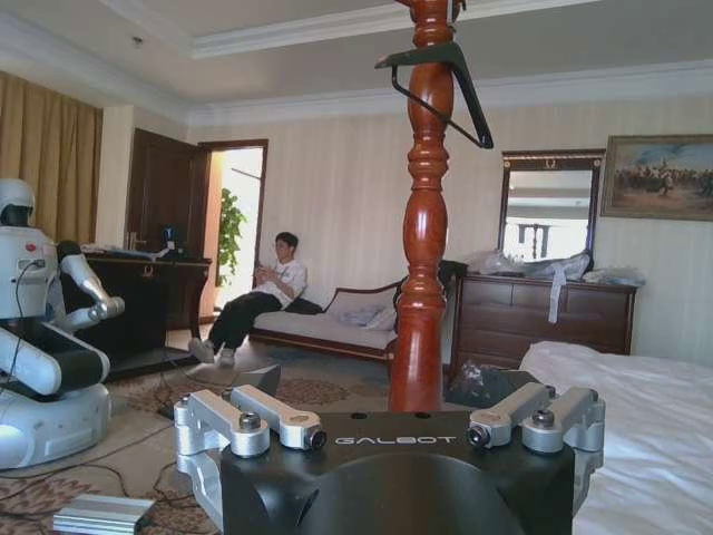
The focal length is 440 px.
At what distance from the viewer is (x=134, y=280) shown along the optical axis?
9.385ft

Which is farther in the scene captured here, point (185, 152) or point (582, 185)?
point (185, 152)

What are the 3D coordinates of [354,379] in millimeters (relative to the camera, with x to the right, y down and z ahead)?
(-29, 805, 3354)

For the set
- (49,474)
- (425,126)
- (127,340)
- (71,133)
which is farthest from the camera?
(71,133)

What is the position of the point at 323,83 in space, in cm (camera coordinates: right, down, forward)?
(-31.7, -172.9, 396.7)

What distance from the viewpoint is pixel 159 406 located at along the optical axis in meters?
2.397

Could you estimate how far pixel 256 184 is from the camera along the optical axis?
4.934 metres

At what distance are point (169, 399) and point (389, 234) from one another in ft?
7.540

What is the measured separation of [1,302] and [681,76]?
14.252 feet

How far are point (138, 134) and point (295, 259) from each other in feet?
6.328

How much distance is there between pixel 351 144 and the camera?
13.739 feet

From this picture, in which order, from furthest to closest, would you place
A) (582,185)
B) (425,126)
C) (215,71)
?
(215,71) > (582,185) > (425,126)

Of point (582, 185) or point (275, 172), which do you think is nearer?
point (582, 185)

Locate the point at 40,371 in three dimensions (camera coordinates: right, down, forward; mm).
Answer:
(-1196, 368, 1639)

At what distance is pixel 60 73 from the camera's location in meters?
3.632

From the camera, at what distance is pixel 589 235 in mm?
3346

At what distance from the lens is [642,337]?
10.621 feet

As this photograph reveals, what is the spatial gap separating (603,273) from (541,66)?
1647 mm

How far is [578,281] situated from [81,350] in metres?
2.953

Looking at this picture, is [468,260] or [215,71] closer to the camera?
[468,260]

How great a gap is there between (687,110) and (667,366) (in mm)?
2629

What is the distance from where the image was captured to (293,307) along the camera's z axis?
4164 millimetres

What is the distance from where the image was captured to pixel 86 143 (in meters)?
4.511
